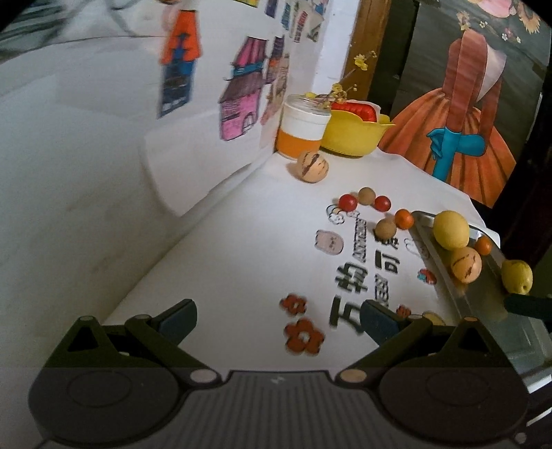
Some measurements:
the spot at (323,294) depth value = 21.7 cm
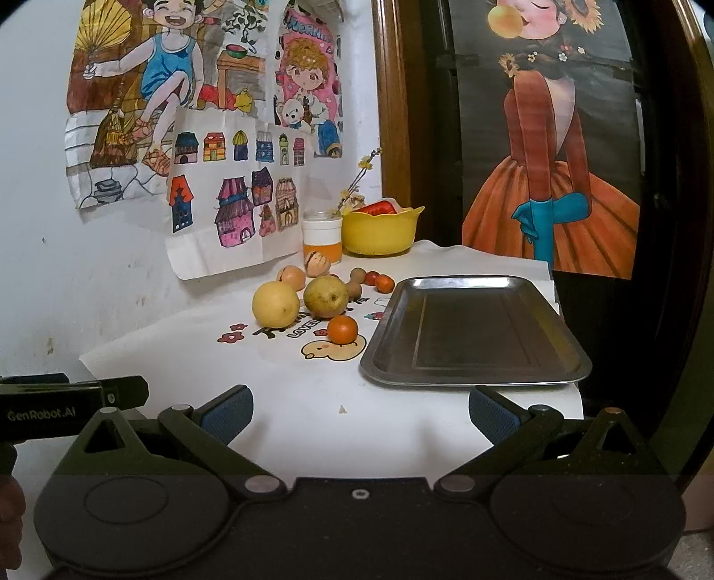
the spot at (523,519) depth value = 4.2 cm
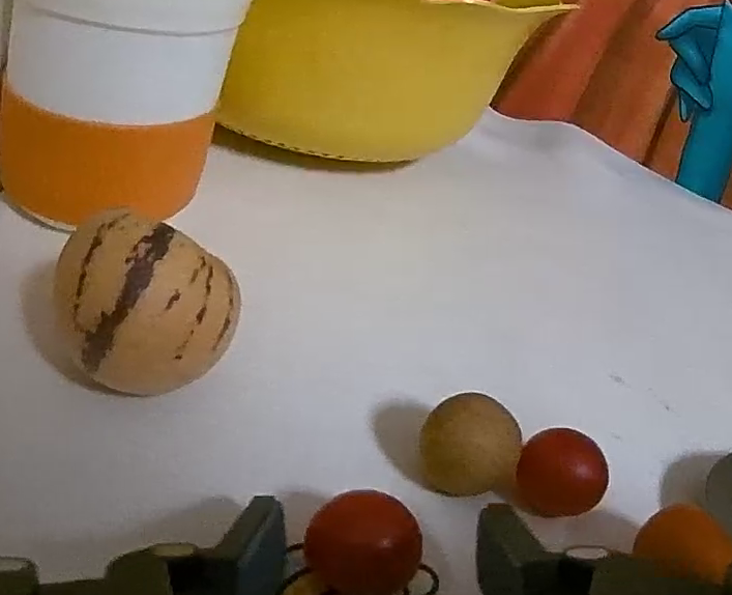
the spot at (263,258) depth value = 27.3 cm
